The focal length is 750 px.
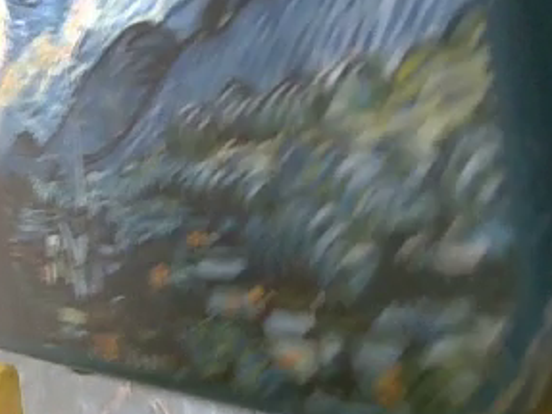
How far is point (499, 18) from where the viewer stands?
0.060 metres

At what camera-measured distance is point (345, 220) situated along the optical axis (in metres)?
0.073

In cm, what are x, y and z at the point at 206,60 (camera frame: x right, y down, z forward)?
(-0.8, -1.7, 8.8)

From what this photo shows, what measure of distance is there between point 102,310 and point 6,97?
0.050m

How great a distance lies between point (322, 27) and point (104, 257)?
0.173 feet

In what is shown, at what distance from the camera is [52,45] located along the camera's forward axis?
0.120 metres

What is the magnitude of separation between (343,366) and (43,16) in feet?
0.264

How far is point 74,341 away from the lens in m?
0.118

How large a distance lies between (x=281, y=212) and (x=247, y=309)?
13mm

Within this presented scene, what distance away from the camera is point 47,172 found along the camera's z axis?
0.405 feet

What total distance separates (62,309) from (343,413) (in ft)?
0.197

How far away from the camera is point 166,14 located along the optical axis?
3.71 inches

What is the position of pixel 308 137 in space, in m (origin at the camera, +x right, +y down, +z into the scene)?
(0.003, -0.007, 0.076)

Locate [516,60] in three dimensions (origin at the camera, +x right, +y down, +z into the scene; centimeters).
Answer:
(1.9, -1.2, 6.0)

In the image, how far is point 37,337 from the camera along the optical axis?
0.129 metres

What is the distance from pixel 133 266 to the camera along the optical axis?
4.07 inches

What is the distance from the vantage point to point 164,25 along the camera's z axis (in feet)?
0.310

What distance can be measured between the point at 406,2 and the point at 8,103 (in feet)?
0.304
